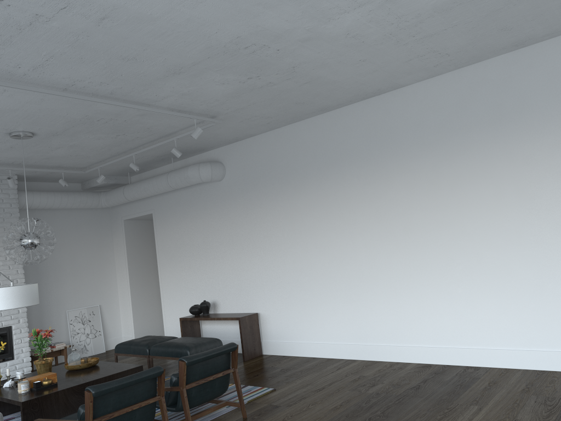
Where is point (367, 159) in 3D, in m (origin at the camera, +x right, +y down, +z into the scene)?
(1.09, -0.64, 6.05)

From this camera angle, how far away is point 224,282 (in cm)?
770

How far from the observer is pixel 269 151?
707 cm

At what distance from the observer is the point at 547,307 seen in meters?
4.81

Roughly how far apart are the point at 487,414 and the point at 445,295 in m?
1.71

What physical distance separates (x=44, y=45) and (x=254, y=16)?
159 centimetres

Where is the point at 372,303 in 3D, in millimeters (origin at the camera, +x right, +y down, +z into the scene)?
(1147, 1153, 6035)

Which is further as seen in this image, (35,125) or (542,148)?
(35,125)

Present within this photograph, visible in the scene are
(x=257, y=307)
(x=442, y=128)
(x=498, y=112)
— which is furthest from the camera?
(x=257, y=307)

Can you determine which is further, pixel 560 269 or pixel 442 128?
pixel 442 128

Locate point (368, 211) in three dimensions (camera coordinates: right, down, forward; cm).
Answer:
(110, 1, 605)

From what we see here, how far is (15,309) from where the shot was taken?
7561 millimetres

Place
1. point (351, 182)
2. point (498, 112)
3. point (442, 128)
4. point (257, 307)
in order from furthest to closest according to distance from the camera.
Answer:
point (257, 307) → point (351, 182) → point (442, 128) → point (498, 112)

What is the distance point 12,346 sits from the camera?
24.4 ft

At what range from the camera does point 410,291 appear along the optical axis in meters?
5.72

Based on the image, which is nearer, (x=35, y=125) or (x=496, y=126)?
(x=496, y=126)

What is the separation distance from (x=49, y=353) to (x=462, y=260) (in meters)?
6.70

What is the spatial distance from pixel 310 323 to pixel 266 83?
332 centimetres

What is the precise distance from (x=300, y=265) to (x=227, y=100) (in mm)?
2535

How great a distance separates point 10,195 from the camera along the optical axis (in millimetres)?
7752

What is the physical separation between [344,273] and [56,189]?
5.74 m

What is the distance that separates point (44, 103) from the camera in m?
4.83

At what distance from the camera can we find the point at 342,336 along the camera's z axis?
6.32m
